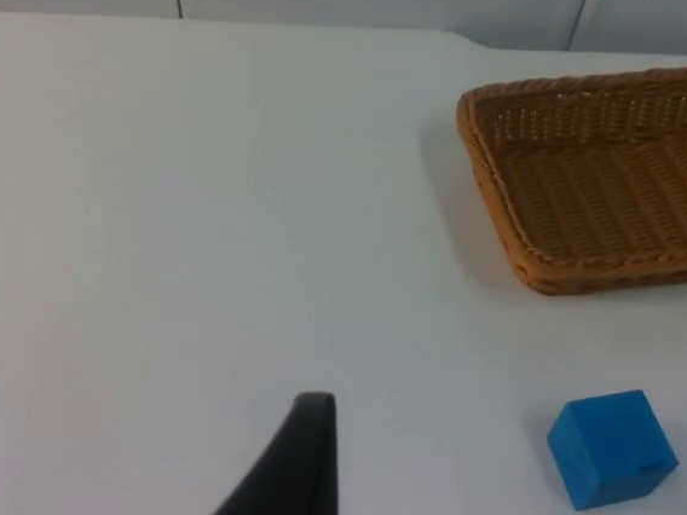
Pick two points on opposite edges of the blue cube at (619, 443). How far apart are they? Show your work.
Real size ≈ 6.5 cm
Edges: (559, 467), (660, 428)
Size in the image = √((660 - 559)² + (467 - 428)²) = 108 px
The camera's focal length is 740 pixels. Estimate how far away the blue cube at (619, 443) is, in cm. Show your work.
Depth = focal length · real size / size in the image = 740 · 6.5 / 108 = 44.5 cm
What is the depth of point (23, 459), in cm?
44.2
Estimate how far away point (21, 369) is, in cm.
48.0
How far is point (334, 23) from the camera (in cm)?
74.3
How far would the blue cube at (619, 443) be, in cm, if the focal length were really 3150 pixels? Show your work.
Depth = focal length · real size / size in the image = 3150 · 6.5 / 108 = 189.6 cm
